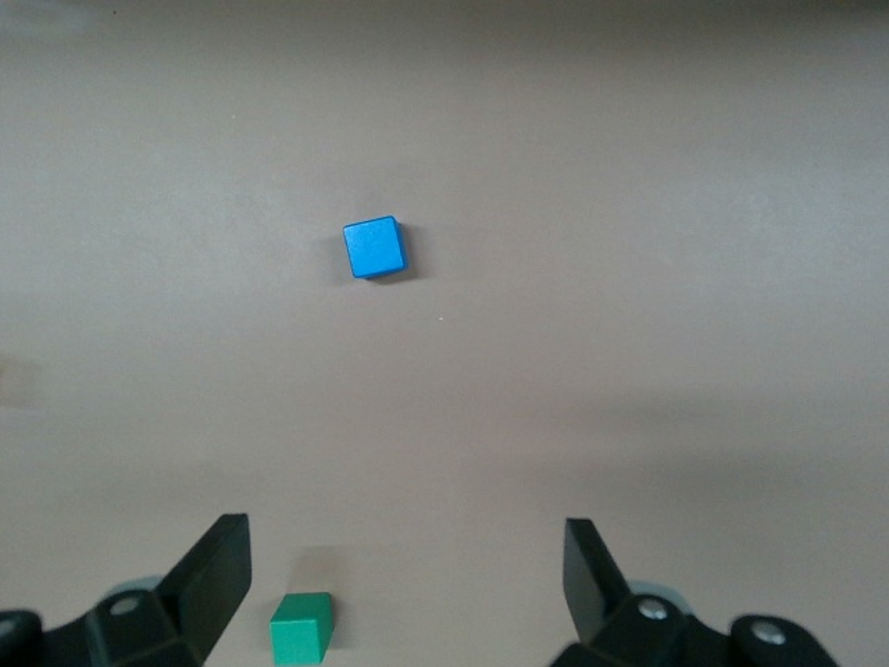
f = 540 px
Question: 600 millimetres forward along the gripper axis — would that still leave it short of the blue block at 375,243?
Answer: no

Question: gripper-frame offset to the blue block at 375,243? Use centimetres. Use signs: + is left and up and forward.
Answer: [5.3, 10.5, 34.8]

